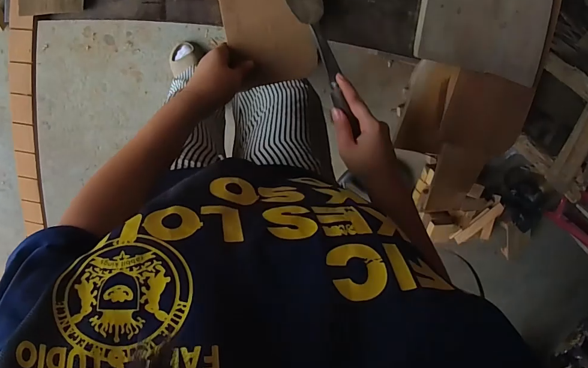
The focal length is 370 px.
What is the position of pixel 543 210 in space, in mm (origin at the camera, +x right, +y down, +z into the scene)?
(1538, 181, 1871)

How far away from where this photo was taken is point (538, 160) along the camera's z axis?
4.365 feet

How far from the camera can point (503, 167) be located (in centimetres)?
151.1

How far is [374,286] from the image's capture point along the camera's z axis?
214 mm

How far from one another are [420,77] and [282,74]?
0.23 metres

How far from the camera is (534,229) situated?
1.97 m

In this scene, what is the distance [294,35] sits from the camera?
0.48m

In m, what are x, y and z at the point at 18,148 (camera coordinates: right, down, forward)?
(-0.443, -0.053, 0.475)

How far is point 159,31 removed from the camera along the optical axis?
1.09 metres

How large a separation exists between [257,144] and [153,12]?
311 mm

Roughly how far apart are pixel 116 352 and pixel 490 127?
0.66 m

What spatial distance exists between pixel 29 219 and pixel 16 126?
0.618 ft

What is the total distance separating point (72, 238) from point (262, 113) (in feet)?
1.73

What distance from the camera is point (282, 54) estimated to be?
495mm

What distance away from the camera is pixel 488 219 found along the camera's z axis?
1818 mm

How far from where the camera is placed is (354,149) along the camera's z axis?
0.48m

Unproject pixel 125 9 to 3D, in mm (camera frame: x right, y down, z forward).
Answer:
(-224, -239, 424)

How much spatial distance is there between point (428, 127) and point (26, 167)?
689 mm
